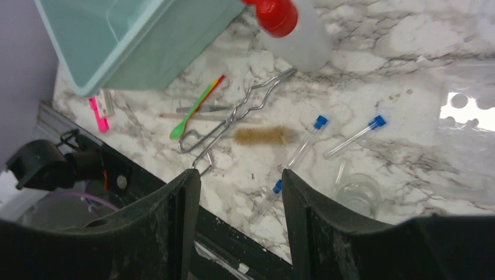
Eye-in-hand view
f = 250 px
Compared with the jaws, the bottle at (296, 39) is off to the right.
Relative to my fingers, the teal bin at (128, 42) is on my left.
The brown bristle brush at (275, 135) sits 216 mm from the gripper's fingertips.
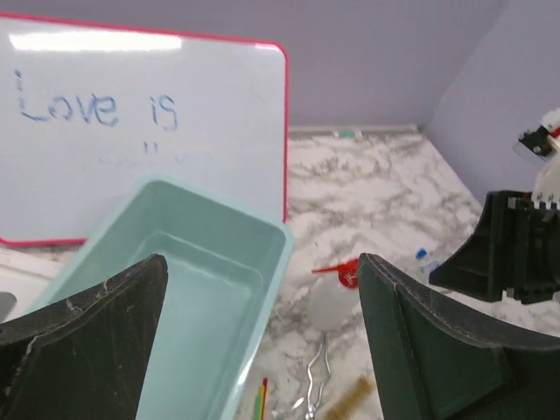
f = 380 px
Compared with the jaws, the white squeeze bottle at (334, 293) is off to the right.
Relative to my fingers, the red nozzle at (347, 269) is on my right.
